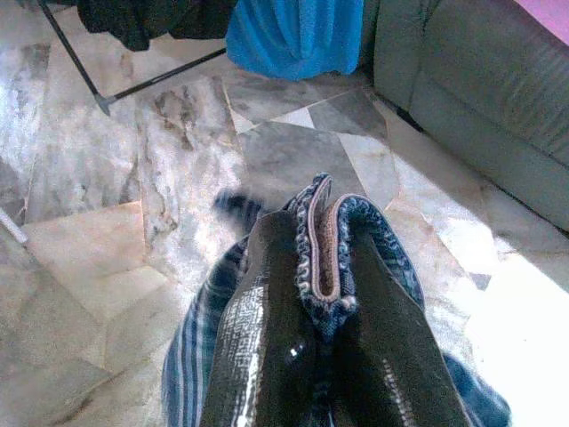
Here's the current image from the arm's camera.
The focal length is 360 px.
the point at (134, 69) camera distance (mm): 1140
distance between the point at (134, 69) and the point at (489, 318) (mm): 1212
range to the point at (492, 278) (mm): 825
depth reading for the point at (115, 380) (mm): 693
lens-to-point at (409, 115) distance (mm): 1023
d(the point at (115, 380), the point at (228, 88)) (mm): 844
